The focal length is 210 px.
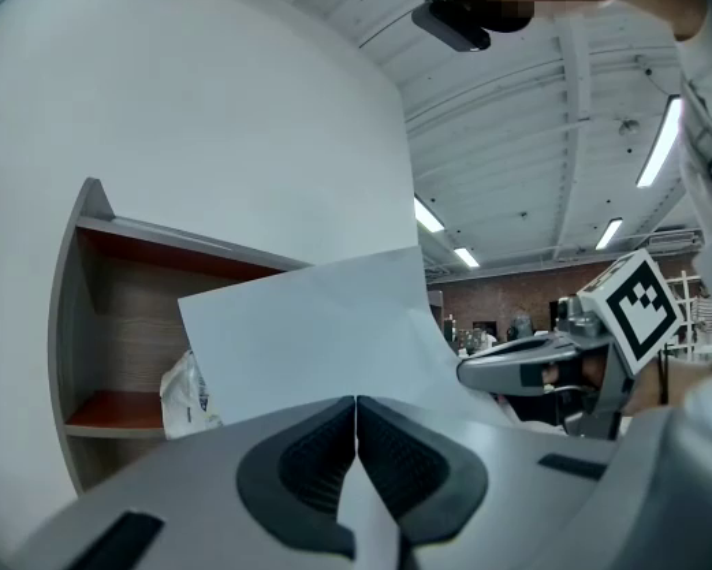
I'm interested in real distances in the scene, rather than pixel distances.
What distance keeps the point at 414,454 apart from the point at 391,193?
866 mm

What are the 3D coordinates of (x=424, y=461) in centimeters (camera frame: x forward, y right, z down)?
(5.3, 2.3, 5.8)

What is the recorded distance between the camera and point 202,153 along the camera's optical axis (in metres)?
0.309

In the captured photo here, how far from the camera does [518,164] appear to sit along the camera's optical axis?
1701mm

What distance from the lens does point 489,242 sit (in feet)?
11.589

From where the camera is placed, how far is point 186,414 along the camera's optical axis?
0.139m

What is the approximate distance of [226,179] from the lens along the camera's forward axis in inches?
13.51

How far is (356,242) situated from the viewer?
59.6 centimetres

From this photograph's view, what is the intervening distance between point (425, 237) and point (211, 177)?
139.92 inches

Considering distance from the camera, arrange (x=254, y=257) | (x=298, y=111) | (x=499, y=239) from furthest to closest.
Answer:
(x=499, y=239), (x=298, y=111), (x=254, y=257)

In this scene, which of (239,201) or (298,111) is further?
(298,111)

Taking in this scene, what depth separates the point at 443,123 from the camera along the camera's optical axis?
1.452 meters

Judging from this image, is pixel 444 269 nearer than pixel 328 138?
No

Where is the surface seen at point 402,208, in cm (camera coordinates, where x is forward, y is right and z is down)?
(84.3, 19.7, -32.8)

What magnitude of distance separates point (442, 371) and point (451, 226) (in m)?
3.470

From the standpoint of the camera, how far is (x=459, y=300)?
4621 mm

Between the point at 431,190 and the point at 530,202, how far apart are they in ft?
4.788

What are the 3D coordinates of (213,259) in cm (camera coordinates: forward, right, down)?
(23.0, -17.9, -3.5)

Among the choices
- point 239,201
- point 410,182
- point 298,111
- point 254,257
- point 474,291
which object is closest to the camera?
point 254,257

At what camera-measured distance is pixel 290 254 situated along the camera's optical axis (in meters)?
0.434

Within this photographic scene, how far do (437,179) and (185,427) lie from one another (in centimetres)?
267.0

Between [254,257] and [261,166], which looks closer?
[254,257]

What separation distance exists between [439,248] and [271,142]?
392.3cm
